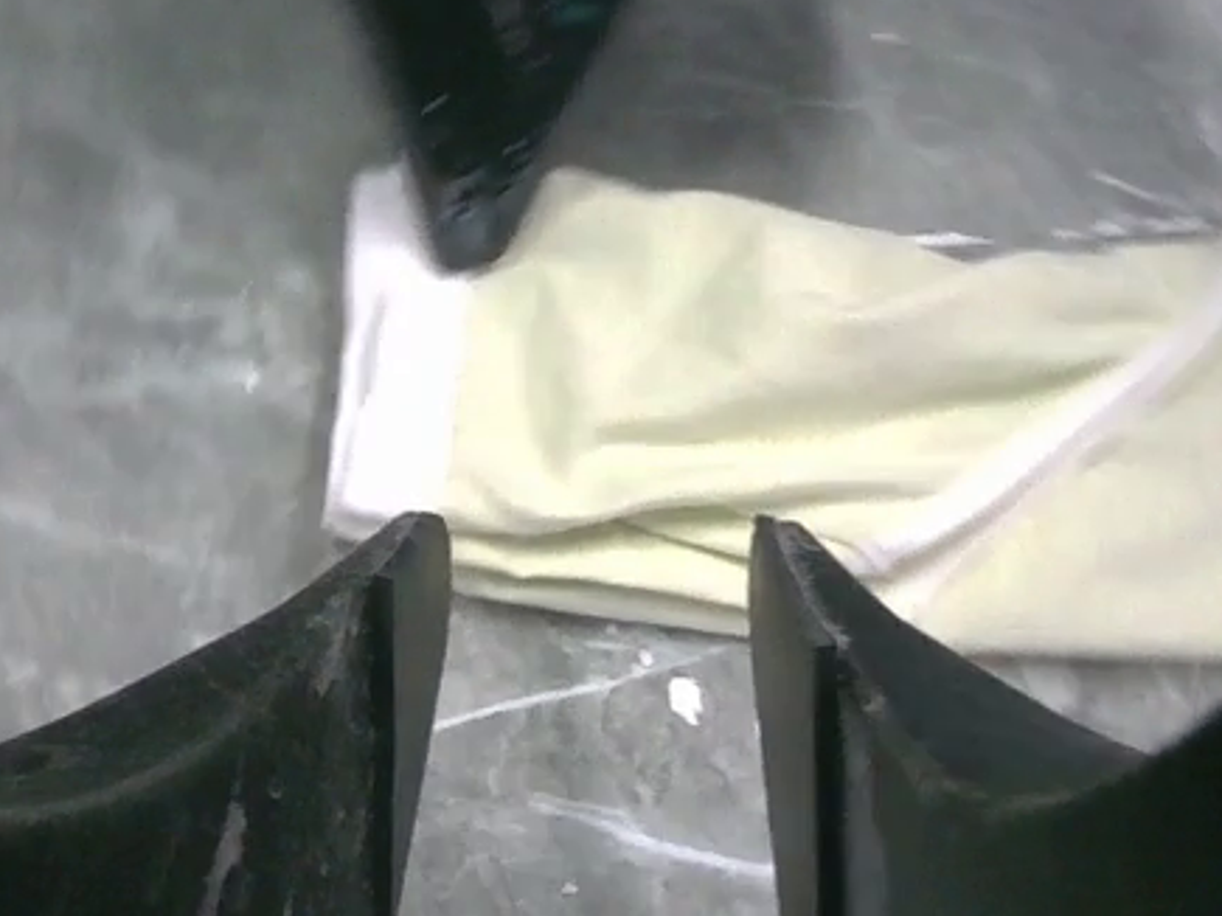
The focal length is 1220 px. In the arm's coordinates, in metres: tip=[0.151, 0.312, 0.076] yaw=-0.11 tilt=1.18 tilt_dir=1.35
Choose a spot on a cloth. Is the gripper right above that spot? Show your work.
Cloth: pixel (1125, 448)
Going straight down, the gripper lands at: (508, 618)
Offset right in the picture: about 0.120 m
Offset up in the picture: about 0.035 m
Picture right, in the arm's axes = (cos(yaw), sin(yaw)) = (cos(-0.11), sin(-0.11)) = (0.994, -0.110)
Picture up, in the arm's axes = (-sin(yaw), cos(yaw)) = (0.110, 0.994)
Move = offset right * picture right + offset up * picture up = 0.120 * (0.994, -0.110) + 0.035 * (0.110, 0.994) = (0.123, 0.022) m
Goal = tip + move = (0.151, 0.312) + (0.123, 0.022) = (0.274, 0.334) m
Distance to move = sqrt(0.123^2 + 0.022^2) = 0.125 m
Lined up (within 0.02 m)? 0.125 >= 0.02, so no
